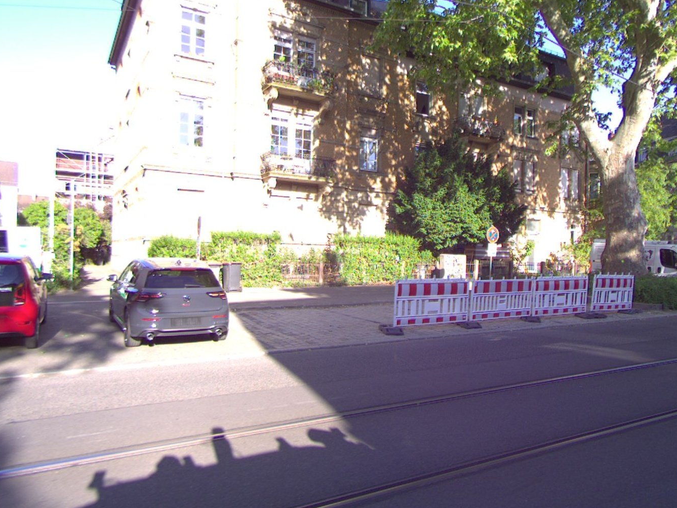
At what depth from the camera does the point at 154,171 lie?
20.8m

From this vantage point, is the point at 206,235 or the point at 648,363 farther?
the point at 206,235

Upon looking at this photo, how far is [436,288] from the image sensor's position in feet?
36.5

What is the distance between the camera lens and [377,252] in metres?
22.1

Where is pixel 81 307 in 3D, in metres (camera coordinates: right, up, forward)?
(-6.20, -1.24, 12.16)

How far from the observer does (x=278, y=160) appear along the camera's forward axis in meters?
23.2

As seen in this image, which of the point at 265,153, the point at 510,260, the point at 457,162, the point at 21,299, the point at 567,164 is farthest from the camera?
the point at 567,164

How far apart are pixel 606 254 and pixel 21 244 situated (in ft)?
70.2

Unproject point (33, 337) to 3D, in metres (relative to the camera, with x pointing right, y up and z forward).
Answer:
(-4.93, -1.29, 8.13)

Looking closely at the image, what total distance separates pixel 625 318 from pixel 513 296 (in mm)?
3409

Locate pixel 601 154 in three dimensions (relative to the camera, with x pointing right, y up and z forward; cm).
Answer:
(964, 352, 1809)

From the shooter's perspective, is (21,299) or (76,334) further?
(76,334)

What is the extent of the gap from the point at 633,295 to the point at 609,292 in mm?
2352

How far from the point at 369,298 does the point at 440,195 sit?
9.66 meters

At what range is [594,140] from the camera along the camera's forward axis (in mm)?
18227

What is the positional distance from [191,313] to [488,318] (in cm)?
736

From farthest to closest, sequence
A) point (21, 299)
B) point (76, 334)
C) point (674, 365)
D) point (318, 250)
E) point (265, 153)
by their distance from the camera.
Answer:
1. point (265, 153)
2. point (318, 250)
3. point (76, 334)
4. point (21, 299)
5. point (674, 365)

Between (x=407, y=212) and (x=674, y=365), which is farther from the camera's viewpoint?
(x=407, y=212)

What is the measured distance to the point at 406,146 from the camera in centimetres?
2727

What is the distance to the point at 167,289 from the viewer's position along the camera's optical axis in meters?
8.43

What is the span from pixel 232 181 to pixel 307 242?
423cm

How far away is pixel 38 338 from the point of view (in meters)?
8.76

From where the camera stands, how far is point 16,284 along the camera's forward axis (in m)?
8.00
